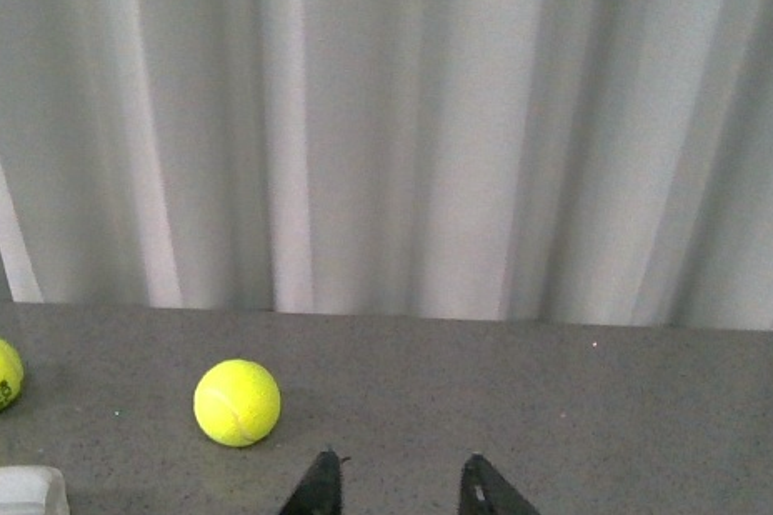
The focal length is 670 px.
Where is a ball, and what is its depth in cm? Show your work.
Location: (237, 394)
Edge pixels: (206, 433), (268, 372)
Apparent size = √((268 − 206)² + (433 − 372)²) = 87 px
Physical size ≈ 6.5 cm
Distance from the camera = focal length × physical size ÷ apparent size = 670 × 6.5 ÷ 87 = 50.1 cm
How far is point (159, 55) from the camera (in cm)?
57.2
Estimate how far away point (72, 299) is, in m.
0.73
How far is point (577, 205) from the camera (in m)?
0.67
